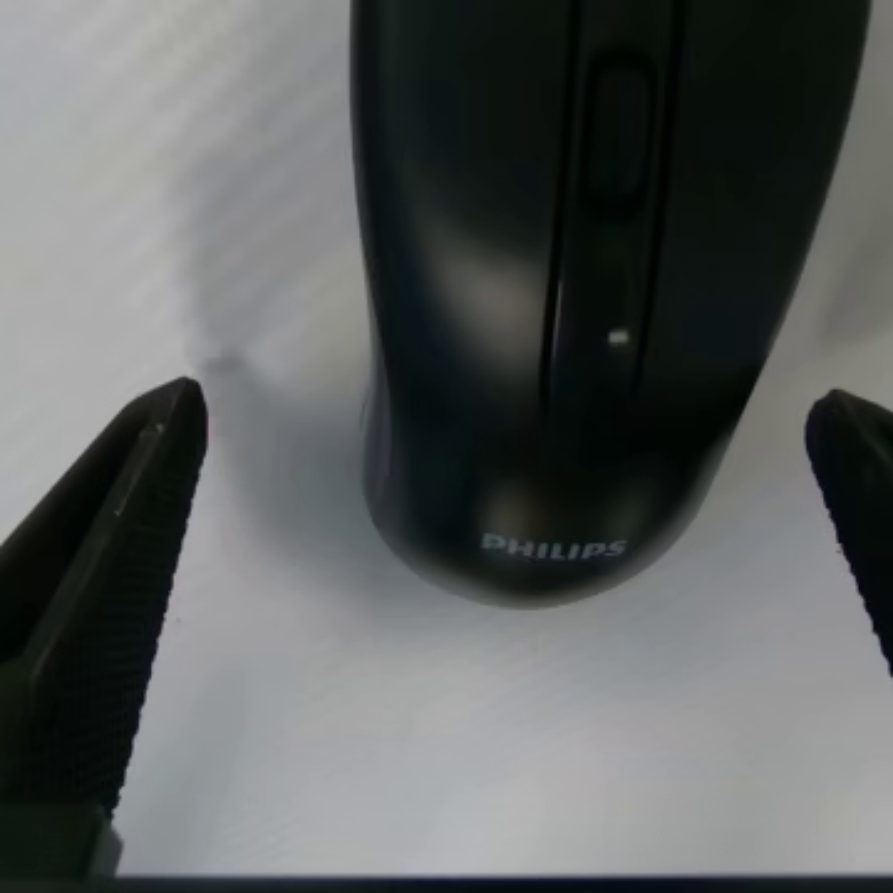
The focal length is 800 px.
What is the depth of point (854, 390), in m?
0.140
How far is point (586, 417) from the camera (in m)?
0.101
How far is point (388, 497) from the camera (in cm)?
11.7
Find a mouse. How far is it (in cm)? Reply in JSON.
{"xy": [599, 137], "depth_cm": 8.8}
